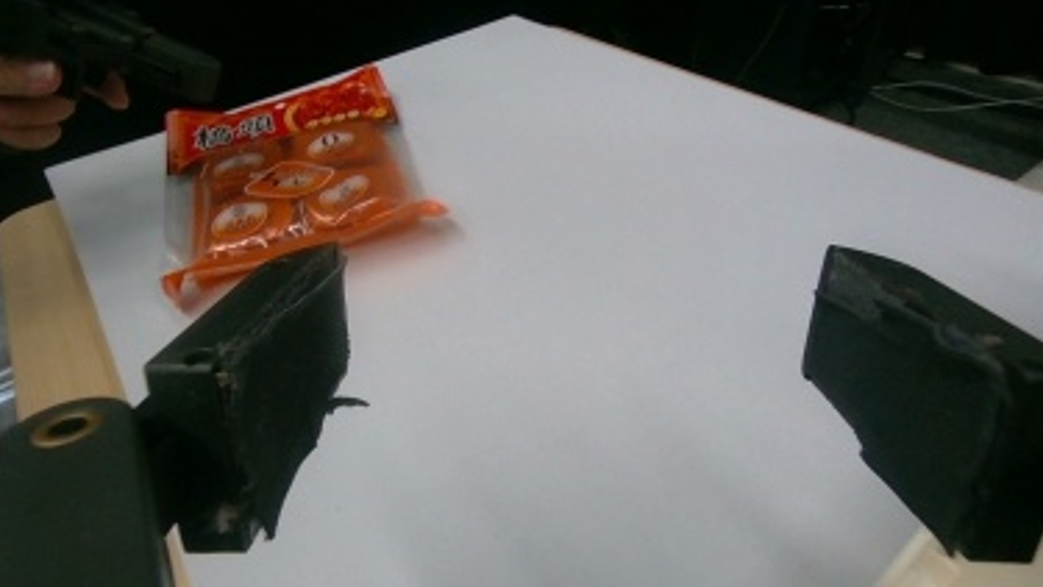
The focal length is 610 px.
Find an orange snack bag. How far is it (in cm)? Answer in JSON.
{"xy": [285, 176], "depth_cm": 42.3}
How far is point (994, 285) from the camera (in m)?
0.324
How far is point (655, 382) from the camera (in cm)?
29.1
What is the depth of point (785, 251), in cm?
35.8
